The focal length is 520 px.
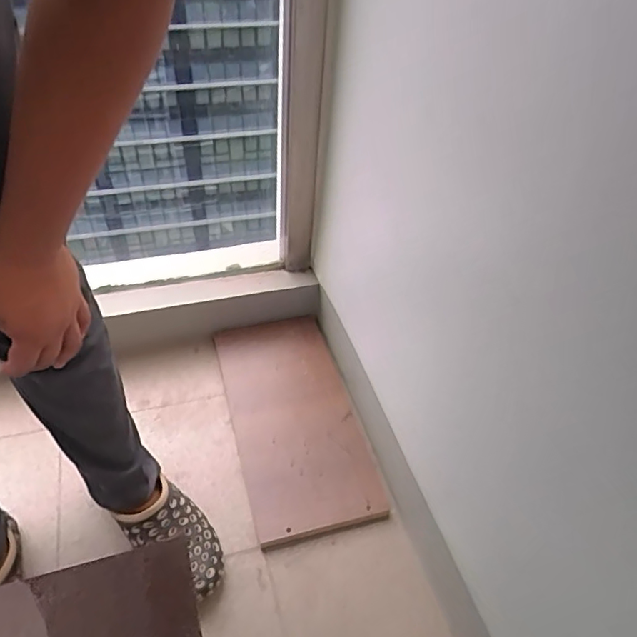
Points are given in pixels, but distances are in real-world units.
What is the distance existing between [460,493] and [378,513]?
0.707 feet

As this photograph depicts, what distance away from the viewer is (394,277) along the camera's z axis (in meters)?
0.72

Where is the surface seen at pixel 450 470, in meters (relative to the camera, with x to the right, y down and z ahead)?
(0.163, 0.188, 0.643)

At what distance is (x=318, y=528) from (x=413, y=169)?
53.8 centimetres

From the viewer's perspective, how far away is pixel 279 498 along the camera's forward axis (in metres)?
0.82

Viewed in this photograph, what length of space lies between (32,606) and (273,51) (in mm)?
1514

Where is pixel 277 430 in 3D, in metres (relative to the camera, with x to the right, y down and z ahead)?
(-0.072, 0.198, 0.902)

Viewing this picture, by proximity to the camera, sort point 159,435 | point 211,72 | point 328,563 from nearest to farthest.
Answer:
point 328,563, point 159,435, point 211,72

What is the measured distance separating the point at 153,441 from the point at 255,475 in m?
0.20

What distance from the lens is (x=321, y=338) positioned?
1.05 meters

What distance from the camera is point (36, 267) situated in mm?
443

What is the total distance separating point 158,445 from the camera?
2.931ft

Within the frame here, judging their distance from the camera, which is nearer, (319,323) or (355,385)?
(355,385)

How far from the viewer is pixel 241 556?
0.78 m

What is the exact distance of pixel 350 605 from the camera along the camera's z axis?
2.343 feet

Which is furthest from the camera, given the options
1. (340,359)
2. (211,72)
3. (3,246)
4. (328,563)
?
(211,72)

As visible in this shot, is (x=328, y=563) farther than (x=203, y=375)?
No

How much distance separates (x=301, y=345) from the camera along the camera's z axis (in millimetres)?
1026

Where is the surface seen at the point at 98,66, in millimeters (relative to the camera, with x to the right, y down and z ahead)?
(-157, -180, 375)

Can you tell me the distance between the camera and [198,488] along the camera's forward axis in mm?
839

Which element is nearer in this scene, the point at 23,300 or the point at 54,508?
the point at 23,300

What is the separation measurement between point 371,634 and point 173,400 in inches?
20.31

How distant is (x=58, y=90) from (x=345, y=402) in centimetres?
71.3
